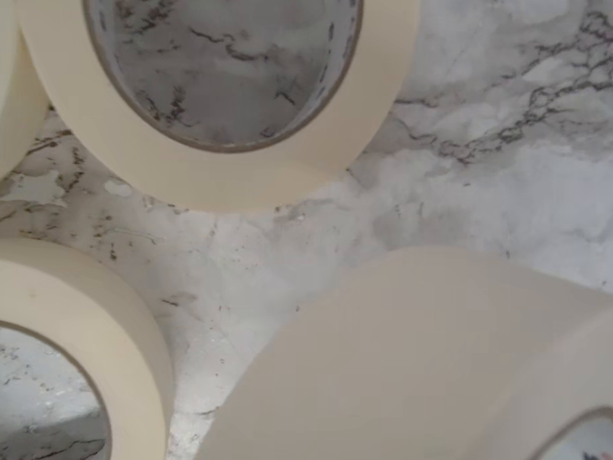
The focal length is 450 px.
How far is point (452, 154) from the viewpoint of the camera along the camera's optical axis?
19.5 centimetres

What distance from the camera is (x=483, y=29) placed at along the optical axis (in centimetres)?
19.1

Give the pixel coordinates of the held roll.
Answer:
[375,412]

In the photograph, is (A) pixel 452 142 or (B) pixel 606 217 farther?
(B) pixel 606 217

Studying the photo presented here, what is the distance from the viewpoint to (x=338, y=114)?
145 millimetres

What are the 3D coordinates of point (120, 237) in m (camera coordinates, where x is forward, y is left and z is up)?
(0.167, 0.072, -0.003)

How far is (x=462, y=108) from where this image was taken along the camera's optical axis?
19.3cm

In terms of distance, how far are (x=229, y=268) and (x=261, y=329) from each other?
0.028m

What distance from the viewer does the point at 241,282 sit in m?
0.181

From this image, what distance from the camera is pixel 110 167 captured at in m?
0.131

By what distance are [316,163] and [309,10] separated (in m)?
0.062

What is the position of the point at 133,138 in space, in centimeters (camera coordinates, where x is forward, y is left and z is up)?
(13.1, 5.2, 2.5)

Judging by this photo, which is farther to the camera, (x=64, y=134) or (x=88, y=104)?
(x=64, y=134)

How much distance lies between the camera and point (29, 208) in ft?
0.520

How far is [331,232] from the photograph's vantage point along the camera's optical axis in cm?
18.7

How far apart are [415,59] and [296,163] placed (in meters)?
0.073

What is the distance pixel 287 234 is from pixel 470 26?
0.331 ft

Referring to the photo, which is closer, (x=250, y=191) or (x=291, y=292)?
(x=250, y=191)
